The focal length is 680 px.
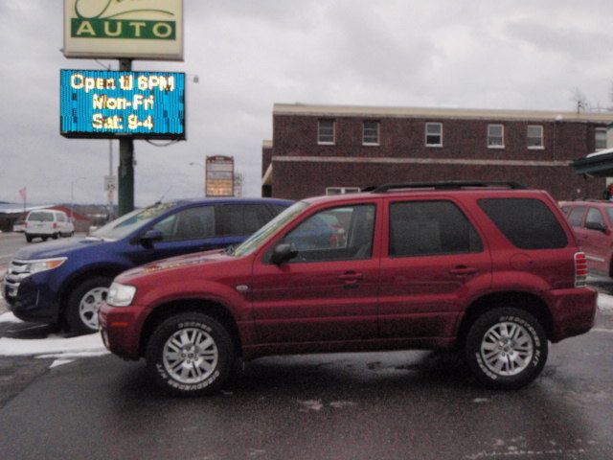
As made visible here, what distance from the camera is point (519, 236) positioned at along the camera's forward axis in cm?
600

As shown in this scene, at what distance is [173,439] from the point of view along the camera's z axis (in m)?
4.73

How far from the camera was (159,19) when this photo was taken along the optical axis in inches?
755

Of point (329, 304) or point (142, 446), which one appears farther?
point (329, 304)

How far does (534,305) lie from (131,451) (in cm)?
368

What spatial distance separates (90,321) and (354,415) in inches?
182

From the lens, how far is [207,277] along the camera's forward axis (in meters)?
5.73

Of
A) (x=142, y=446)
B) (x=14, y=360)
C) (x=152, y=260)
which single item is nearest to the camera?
(x=142, y=446)

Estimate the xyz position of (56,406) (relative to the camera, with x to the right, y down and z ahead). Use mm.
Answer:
(-2061, 1454, 5559)

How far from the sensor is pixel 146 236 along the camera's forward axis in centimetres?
854

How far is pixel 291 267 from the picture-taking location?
5.75m

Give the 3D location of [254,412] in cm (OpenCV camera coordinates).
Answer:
(-41, 145, 536)

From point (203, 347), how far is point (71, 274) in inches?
136

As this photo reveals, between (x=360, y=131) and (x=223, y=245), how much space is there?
109 feet

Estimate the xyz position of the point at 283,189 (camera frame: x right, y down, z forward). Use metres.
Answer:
(-1.44, -2.50, 41.47)

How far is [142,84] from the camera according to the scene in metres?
17.6

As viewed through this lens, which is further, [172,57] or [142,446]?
[172,57]

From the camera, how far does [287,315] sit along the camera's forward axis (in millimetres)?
5727

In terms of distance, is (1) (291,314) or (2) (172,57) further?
(2) (172,57)

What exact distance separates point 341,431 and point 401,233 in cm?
189

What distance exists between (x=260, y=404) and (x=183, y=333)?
0.88 metres

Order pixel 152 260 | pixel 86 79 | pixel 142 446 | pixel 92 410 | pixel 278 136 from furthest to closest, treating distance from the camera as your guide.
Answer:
1. pixel 278 136
2. pixel 86 79
3. pixel 152 260
4. pixel 92 410
5. pixel 142 446

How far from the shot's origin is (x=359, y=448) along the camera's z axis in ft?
14.8
